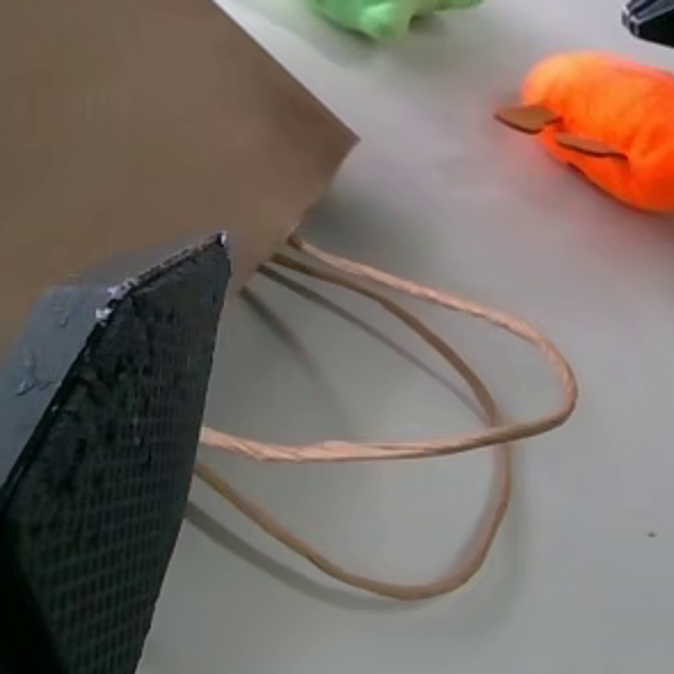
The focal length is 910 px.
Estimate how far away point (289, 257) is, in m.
0.280
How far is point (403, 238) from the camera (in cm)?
30.6
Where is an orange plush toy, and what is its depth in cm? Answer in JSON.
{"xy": [636, 129], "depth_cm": 33.5}
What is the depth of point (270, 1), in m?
0.393
